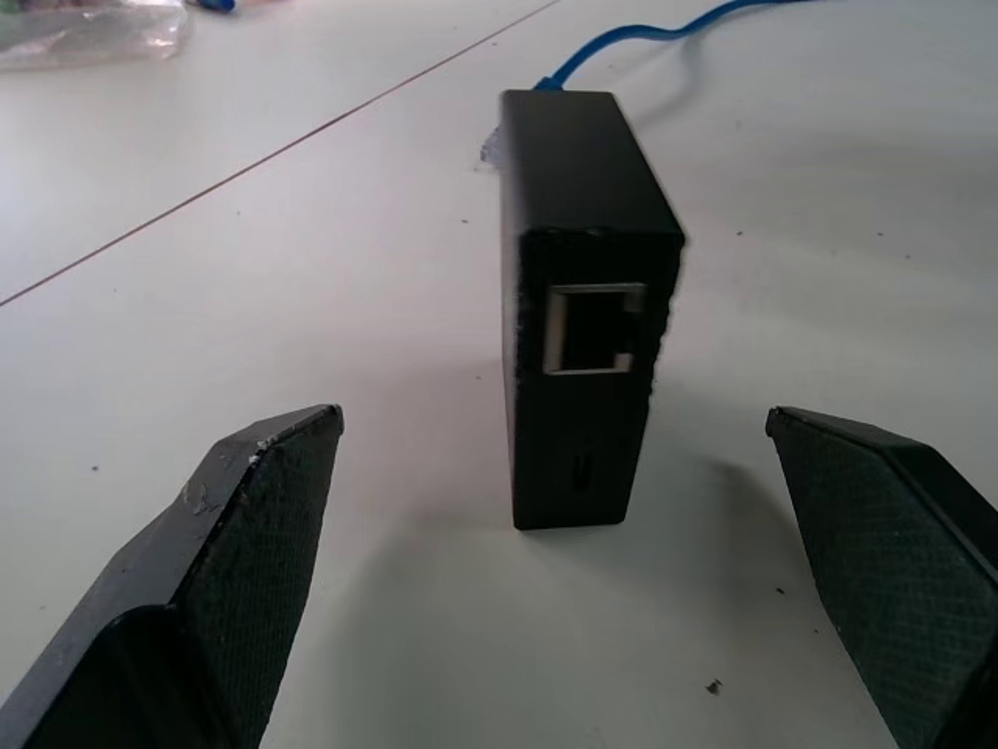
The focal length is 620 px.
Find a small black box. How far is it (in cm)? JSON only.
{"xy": [580, 298], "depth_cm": 7.5}
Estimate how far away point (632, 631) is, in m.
0.092
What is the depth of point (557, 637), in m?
0.093
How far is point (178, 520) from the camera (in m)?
0.065
